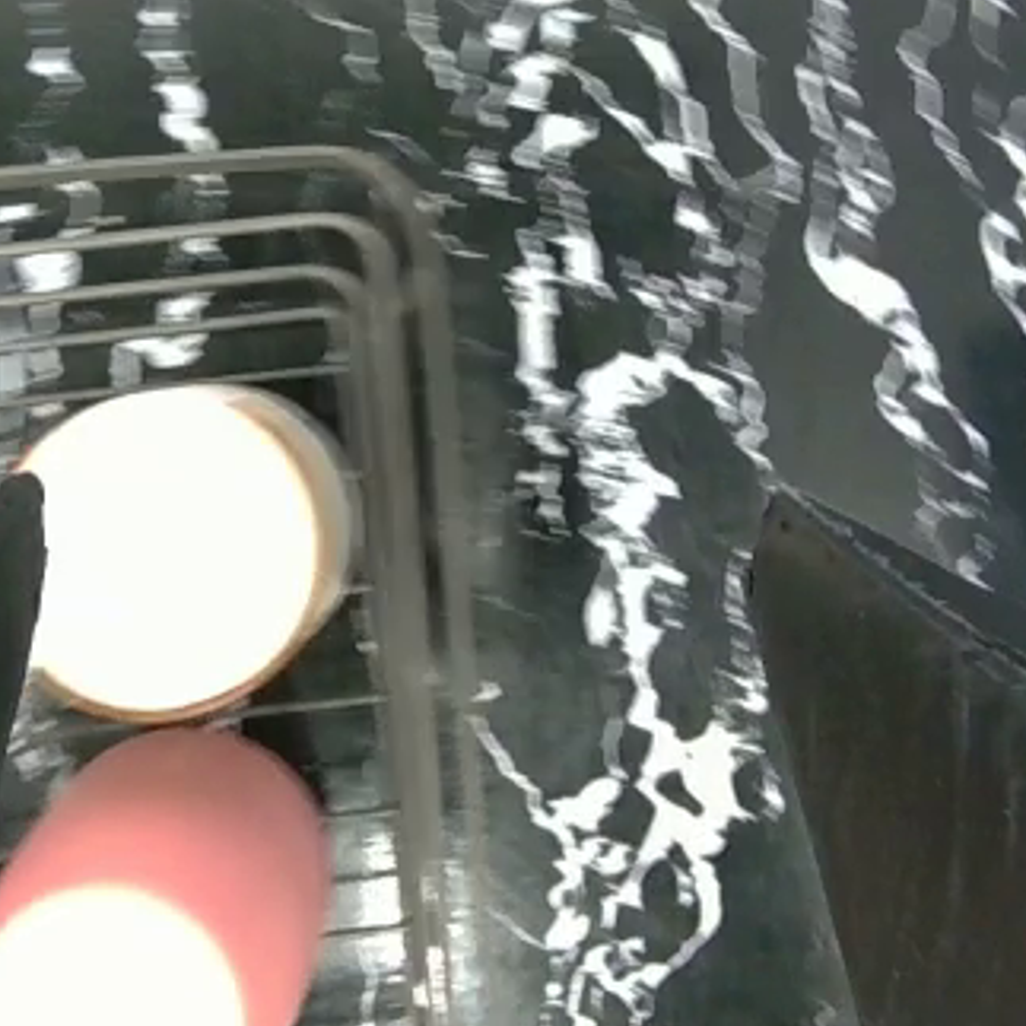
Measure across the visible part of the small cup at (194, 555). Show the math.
Actual size: about 6.6 cm
Edges: (184, 389), (205, 715)
Size in the image = sqrt((205 - 184)^2 + (715 - 389)^2) = 327 px
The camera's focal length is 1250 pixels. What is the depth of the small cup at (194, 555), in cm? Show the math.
Depth = focal length * actual size / size in the image = 1250 * 6.6 / 327 = 25.2 cm
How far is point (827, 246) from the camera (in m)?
0.378
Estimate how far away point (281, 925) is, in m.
0.256
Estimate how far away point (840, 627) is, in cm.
12.0
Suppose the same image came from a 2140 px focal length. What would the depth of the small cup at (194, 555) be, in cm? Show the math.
Depth = focal length * actual size / size in the image = 2140 * 6.6 / 327 = 43.2 cm
